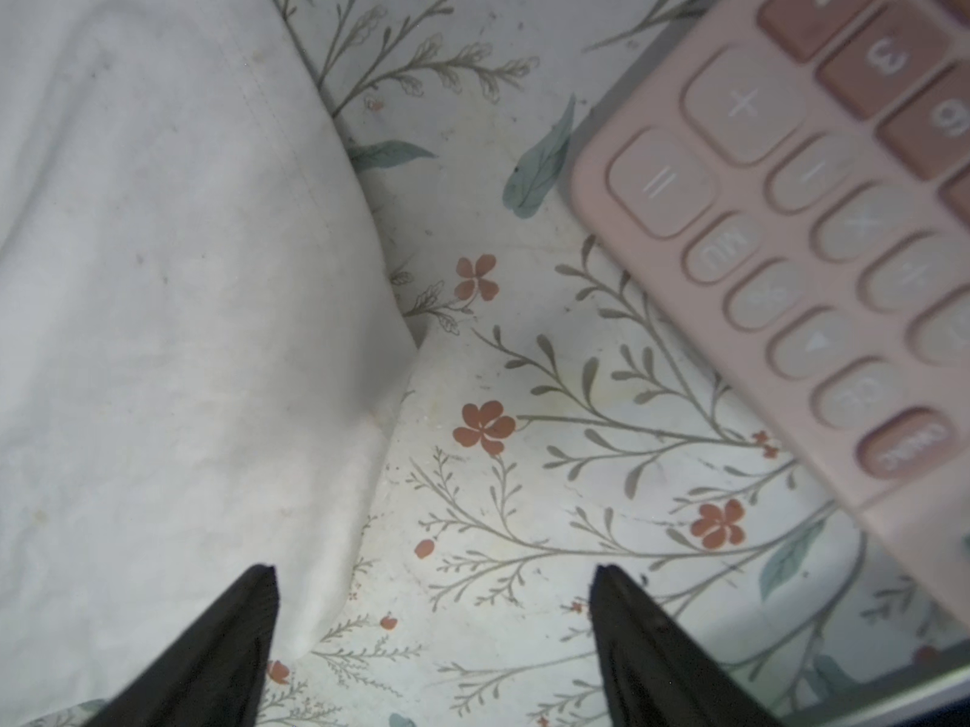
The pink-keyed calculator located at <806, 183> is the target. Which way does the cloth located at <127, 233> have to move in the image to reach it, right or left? Right.
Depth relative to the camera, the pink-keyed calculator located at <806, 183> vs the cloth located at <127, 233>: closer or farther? Closer.
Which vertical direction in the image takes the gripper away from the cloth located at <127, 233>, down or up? Down.
